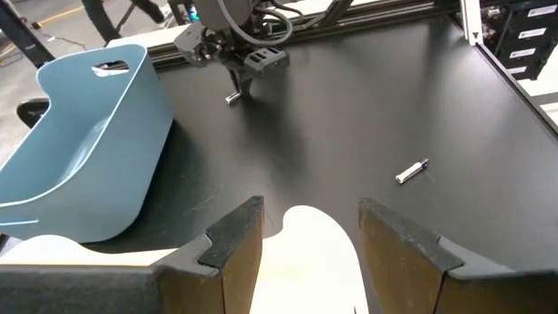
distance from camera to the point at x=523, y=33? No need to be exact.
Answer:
0.64 m
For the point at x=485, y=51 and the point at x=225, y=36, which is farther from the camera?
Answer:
The point at x=485, y=51
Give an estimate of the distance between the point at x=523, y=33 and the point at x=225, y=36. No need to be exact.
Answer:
0.67 m
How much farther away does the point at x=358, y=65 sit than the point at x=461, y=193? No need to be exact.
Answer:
0.18 m
